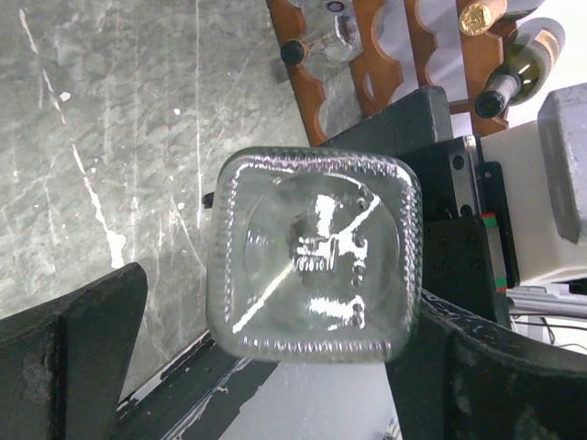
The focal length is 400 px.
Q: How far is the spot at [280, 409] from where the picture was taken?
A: Close to 52.5 centimetres.
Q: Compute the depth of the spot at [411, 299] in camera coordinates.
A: About 8.4 centimetres.
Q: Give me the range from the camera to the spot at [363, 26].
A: 47.8 centimetres, roughly.
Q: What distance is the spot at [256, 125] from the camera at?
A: The depth is 49.9 centimetres.
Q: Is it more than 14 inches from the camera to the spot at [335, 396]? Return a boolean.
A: True
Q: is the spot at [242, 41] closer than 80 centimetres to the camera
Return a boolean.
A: True
